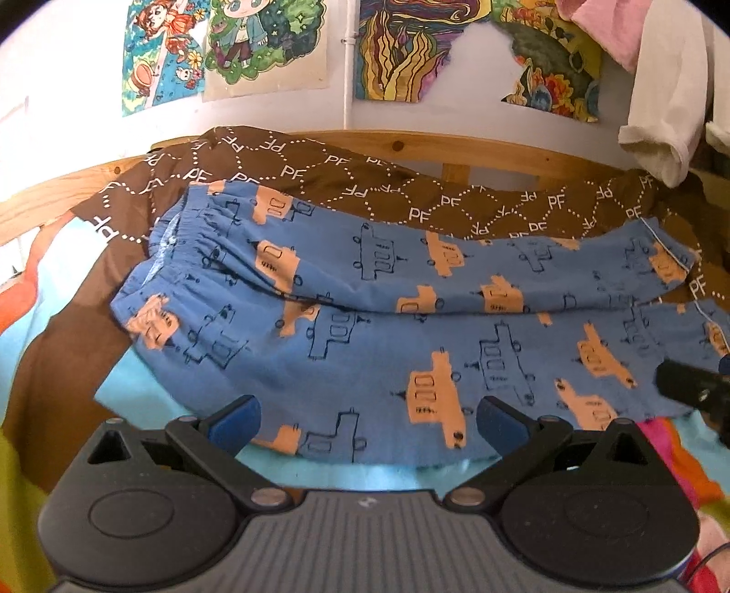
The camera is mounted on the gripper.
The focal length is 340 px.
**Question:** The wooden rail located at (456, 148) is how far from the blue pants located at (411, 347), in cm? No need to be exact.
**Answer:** 42 cm.

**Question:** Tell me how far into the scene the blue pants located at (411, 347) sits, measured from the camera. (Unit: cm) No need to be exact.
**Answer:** 29 cm.

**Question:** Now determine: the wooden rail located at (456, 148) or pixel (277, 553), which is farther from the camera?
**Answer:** The wooden rail located at (456, 148).

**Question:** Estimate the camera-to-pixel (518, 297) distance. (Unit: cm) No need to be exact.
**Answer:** 31 cm.

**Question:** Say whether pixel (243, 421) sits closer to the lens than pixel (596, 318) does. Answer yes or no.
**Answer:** Yes.

